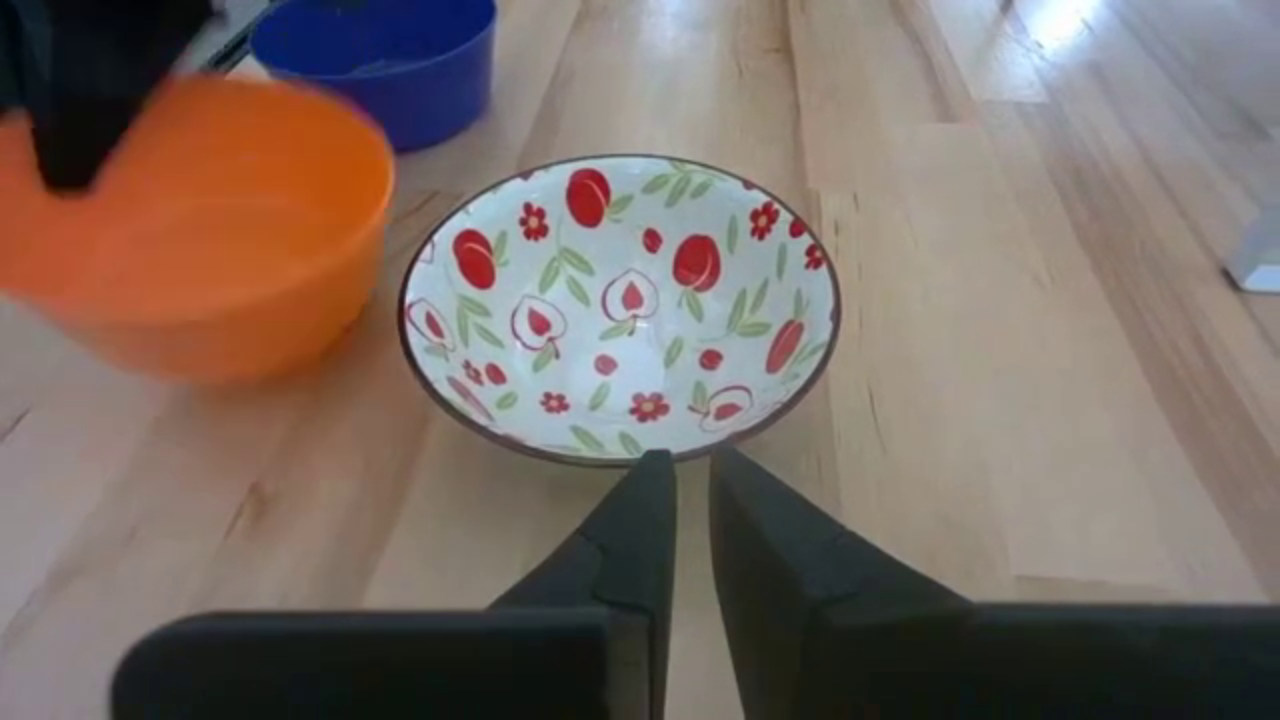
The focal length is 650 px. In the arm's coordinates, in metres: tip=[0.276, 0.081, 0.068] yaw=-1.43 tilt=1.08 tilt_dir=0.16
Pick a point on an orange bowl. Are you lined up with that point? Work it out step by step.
Orange bowl: pixel (197, 269)
Where the gripper would land if lowered vertically: (686, 646)
Error right in the image ≈ -0.181 m
Error up in the image ≈ 0.133 m
Image right, in the arm's axes = (cos(yaw), sin(yaw)) = (cos(-1.43), sin(-1.43)) = (0.140, -0.990)
Image up, in the arm's axes = (-sin(yaw), cos(yaw)) = (0.990, 0.140)
Move = error right · image right + error up · image up = -0.181 · (0.140, -0.990) + 0.133 · (0.990, 0.140) = (0.106, 0.198) m
Target = tip + move = (0.276, 0.081) + (0.106, 0.198) = (0.382, 0.279) m
Length of the move = √(0.106² + 0.198²) = 0.225 m
Lined up (within 0.02 m)? 0.225 ≥ 0.02, so no
